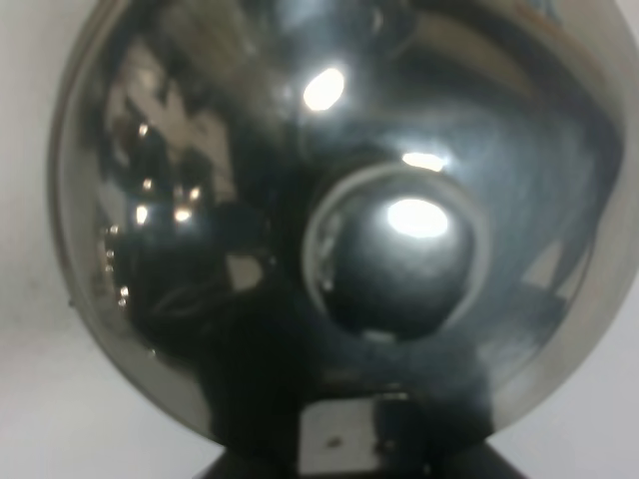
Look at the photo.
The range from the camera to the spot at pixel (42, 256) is 8 inches.
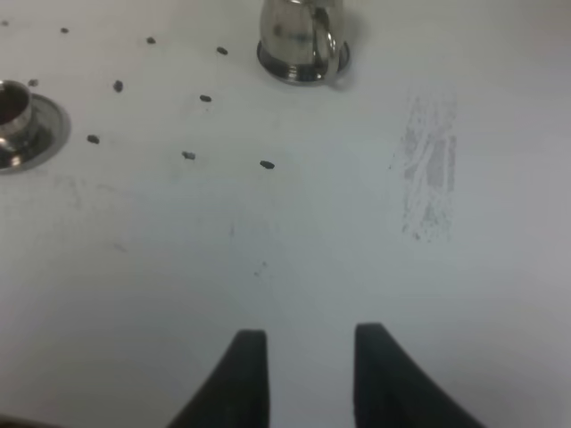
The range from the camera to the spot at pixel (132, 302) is 15 inches.
